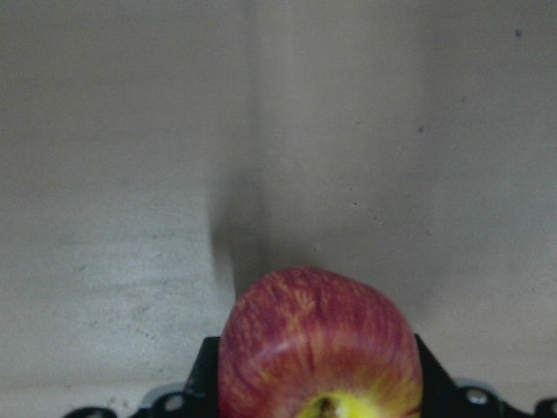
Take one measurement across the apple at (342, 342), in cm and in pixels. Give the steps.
Physical span ≈ 5.9 cm
Endpoints: (220, 342), (415, 342)
Apparent span = 415 - 220 = 195 px
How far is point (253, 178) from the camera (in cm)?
15.2
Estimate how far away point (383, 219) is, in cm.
15.7
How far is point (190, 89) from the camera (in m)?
0.14
